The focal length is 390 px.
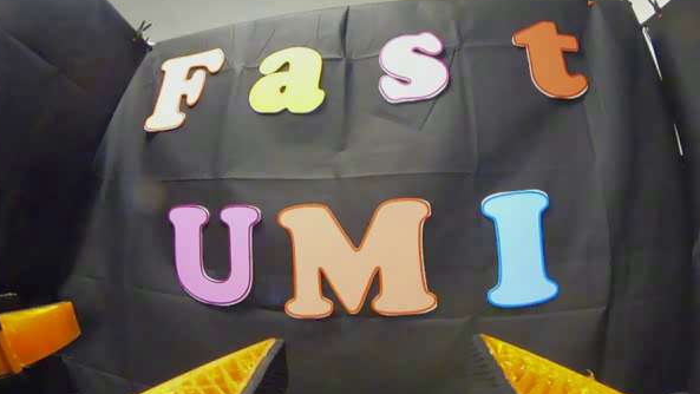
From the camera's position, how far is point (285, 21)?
45.93 inches

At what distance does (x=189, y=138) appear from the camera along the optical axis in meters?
1.075

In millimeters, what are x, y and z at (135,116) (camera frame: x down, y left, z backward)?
(-303, 715, -1126)

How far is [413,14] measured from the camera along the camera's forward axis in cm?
105.9

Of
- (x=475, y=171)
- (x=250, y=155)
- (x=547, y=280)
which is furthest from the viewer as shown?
(x=250, y=155)

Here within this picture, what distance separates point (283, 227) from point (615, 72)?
1.001 m

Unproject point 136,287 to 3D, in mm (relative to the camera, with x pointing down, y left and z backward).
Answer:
(289, 614, -964)

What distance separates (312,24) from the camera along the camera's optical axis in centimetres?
113.4

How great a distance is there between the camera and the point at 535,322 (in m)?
0.730

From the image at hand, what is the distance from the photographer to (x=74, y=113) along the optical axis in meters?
0.950

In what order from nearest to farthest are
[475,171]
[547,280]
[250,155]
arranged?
[547,280] < [475,171] < [250,155]

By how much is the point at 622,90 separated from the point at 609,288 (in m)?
0.588

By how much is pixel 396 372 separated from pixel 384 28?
1.051m

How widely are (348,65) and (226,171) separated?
0.477 m

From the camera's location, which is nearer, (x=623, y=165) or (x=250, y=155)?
(x=623, y=165)

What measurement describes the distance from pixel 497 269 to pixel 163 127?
1.024m

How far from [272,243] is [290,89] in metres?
0.495

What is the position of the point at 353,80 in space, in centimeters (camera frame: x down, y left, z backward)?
(-36.2, -0.8, -102.4)

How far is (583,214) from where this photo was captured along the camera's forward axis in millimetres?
771

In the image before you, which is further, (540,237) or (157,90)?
(157,90)

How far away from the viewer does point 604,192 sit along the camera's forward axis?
0.770 m

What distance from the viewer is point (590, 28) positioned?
35.42 inches

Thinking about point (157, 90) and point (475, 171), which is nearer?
point (475, 171)
